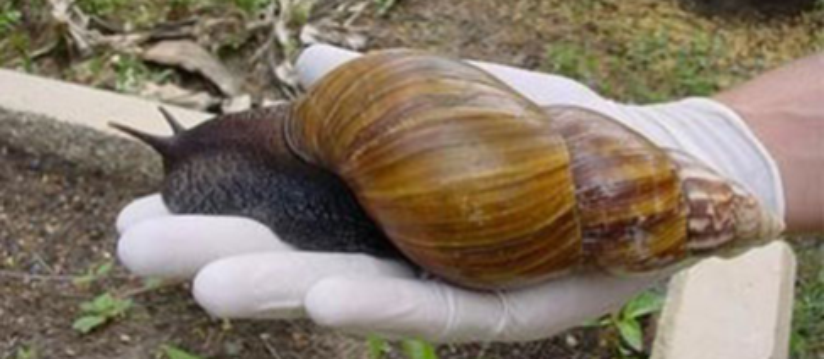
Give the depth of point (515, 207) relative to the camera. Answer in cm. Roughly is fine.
73cm
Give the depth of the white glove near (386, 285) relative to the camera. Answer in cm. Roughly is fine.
75cm
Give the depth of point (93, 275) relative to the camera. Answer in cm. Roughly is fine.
99cm
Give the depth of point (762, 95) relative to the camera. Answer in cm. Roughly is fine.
91cm
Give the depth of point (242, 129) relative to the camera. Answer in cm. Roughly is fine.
81cm
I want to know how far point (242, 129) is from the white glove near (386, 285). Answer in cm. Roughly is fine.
10cm
